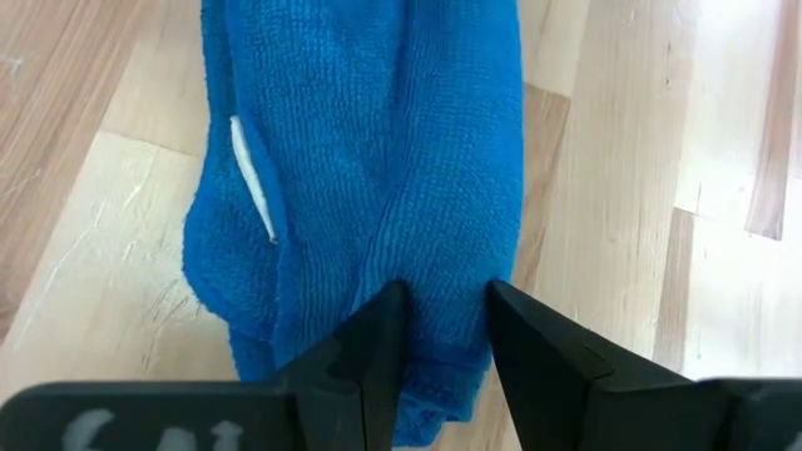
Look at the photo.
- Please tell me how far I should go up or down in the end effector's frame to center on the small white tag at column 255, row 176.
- up 3.3 centimeters
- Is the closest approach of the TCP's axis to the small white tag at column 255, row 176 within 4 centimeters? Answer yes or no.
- no
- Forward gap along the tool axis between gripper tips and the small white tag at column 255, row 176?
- 0.5 centimeters
